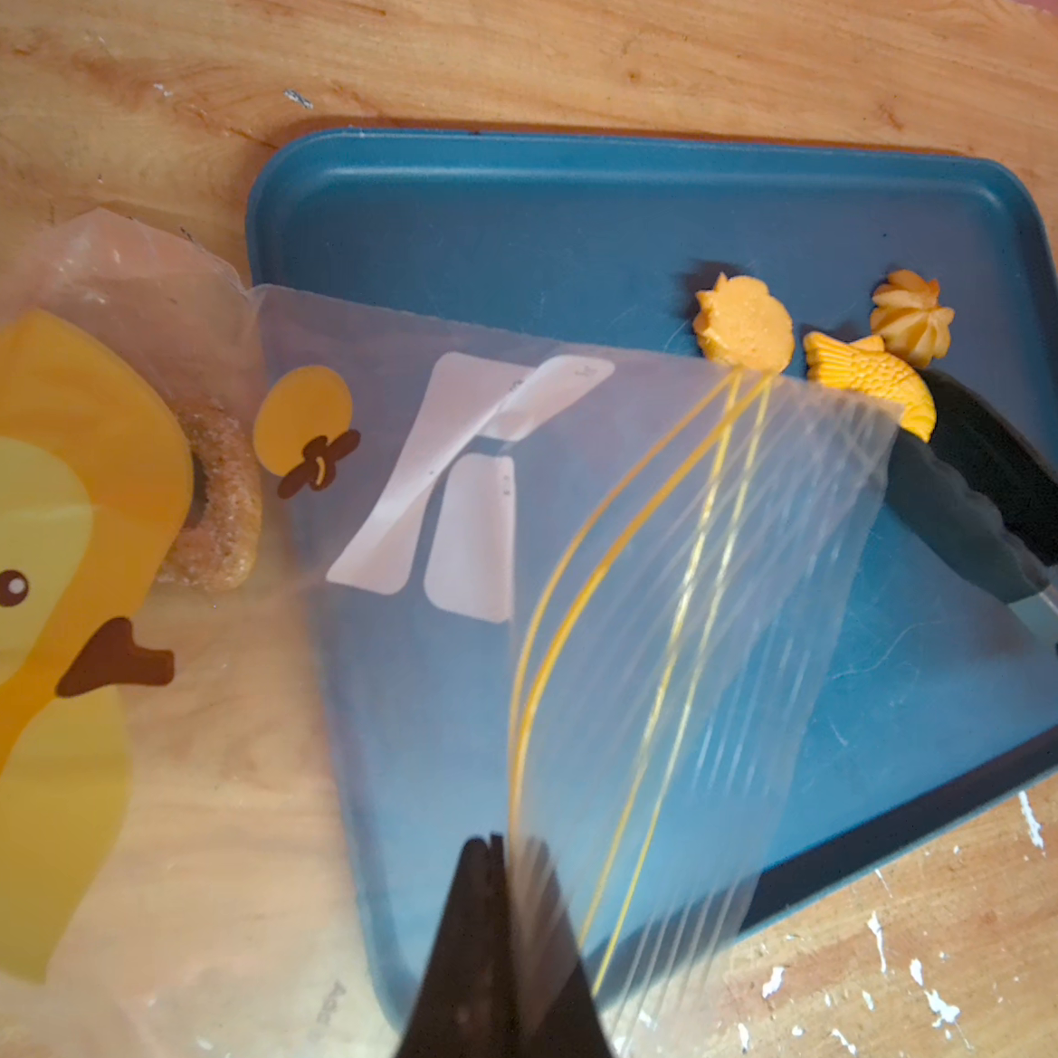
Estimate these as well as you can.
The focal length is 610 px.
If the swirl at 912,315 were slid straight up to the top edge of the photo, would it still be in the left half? no
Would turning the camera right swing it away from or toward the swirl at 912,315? toward
